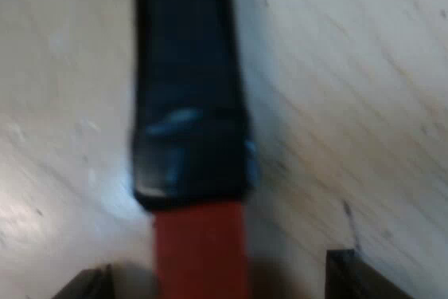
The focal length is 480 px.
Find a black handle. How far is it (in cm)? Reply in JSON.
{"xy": [192, 148], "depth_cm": 9.7}
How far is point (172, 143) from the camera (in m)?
0.10
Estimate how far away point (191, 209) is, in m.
0.10
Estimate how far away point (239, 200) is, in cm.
9.9
